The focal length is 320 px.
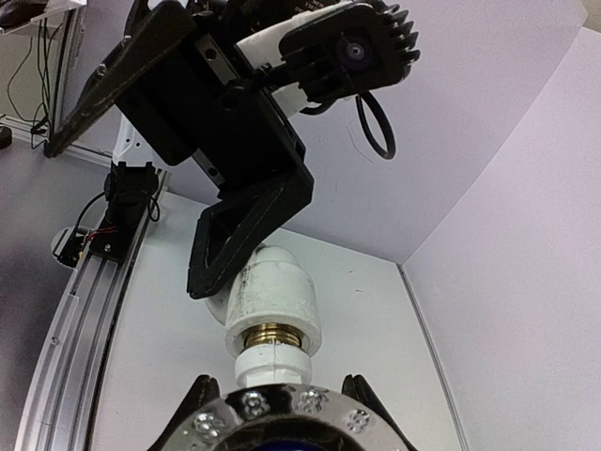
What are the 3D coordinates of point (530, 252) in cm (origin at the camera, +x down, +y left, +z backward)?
(6.2, -56.2, -62.7)

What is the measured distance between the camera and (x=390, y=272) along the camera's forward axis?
3.014 ft

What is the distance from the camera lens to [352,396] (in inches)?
3.22

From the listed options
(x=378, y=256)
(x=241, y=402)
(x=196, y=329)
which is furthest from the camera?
(x=378, y=256)

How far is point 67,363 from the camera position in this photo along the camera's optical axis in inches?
13.75

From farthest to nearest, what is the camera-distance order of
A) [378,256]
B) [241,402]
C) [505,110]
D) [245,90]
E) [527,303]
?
[378,256] → [505,110] → [527,303] → [245,90] → [241,402]

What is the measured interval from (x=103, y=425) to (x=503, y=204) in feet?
3.172

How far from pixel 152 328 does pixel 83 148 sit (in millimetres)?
491

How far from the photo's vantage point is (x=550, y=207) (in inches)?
23.85

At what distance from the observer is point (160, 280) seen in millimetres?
551

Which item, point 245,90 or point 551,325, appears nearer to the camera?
point 245,90

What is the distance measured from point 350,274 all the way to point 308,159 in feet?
1.038

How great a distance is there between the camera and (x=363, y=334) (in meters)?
0.683

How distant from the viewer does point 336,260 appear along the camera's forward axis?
33.18 inches

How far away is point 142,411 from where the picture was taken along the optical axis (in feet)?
1.206

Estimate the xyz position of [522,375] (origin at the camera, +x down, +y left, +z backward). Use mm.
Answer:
(325, -500, -532)

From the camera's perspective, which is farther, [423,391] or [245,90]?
[423,391]

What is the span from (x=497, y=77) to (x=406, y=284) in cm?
65.2

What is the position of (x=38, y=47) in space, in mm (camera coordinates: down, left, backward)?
(-387, 553, -472)

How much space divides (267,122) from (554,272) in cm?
73.1

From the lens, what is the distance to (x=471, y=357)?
0.668 metres

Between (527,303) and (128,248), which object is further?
(527,303)

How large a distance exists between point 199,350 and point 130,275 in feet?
0.603
